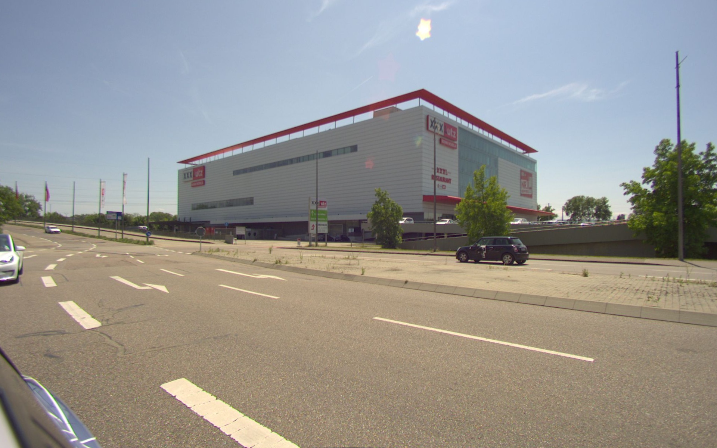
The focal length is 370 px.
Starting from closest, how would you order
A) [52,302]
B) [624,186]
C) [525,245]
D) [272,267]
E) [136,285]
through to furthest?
1. [52,302]
2. [136,285]
3. [272,267]
4. [525,245]
5. [624,186]

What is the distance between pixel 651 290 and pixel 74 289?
13.7m

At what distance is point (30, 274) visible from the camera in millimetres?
13209

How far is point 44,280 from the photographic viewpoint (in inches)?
453

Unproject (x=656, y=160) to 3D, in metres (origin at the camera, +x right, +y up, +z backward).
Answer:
(19.79, 3.95, -24.31)

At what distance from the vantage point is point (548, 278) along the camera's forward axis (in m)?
10.3

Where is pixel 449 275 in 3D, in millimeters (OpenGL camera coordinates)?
(2840, -1516, -10958)

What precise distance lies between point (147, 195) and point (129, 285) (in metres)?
45.8

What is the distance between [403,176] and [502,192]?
151ft

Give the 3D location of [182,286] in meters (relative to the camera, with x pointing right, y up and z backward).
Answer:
(-4.54, -1.66, -9.92)

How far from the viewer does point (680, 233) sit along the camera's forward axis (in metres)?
23.6

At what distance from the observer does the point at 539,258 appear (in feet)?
58.3

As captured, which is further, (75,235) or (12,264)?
(75,235)

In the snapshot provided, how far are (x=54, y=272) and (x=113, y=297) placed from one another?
8.15m

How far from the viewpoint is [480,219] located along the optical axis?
109 ft

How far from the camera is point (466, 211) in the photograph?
113 feet

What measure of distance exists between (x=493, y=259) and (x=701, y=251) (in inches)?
576

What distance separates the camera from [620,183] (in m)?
26.3

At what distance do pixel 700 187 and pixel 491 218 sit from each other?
13.4 meters

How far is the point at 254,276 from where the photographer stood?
41.6 feet

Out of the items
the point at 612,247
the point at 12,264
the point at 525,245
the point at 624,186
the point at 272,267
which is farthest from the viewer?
the point at 612,247

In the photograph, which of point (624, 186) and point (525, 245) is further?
point (624, 186)

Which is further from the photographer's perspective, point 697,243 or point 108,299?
point 697,243
